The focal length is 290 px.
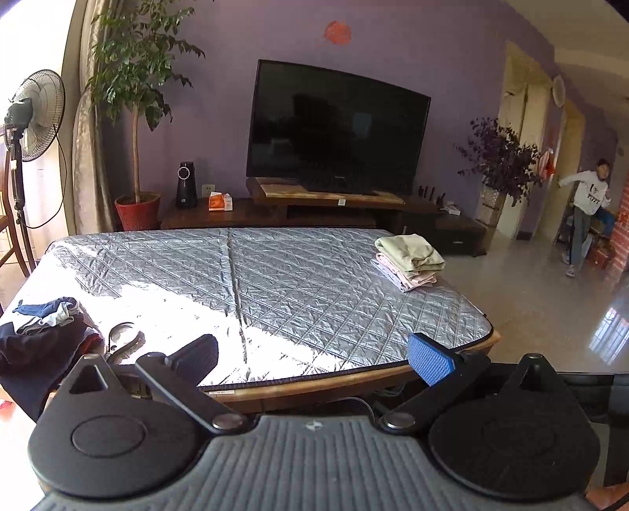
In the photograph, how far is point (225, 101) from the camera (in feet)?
4.76

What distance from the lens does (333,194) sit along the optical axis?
5.141ft

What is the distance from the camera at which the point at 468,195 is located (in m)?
2.25

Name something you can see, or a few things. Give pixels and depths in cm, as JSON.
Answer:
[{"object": "low wooden stand", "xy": [326, 196], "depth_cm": 152.7}, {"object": "potted tree", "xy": [137, 98], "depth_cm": 100.0}, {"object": "lilac wall", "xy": [220, 79], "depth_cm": 137.1}, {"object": "dark television", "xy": [334, 125], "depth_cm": 146.4}]

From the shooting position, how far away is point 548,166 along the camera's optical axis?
96.87 inches

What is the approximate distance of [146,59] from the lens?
85.7 centimetres

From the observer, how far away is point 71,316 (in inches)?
17.23

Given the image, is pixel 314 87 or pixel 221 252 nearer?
pixel 221 252

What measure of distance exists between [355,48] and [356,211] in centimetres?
108.8

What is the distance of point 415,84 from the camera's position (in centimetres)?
166.2

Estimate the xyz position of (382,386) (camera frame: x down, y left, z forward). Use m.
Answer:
(0.240, -0.139, 0.542)

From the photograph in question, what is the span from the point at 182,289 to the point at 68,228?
1.08m

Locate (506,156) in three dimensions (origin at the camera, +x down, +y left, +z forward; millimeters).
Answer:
(-807, -1410, 1690)

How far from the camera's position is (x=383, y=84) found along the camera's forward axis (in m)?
1.39

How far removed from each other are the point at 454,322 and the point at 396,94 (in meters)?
1.38

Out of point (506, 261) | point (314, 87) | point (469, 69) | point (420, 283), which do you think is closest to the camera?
point (420, 283)

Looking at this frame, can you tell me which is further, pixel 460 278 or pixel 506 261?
pixel 506 261

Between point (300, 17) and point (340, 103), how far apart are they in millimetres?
675
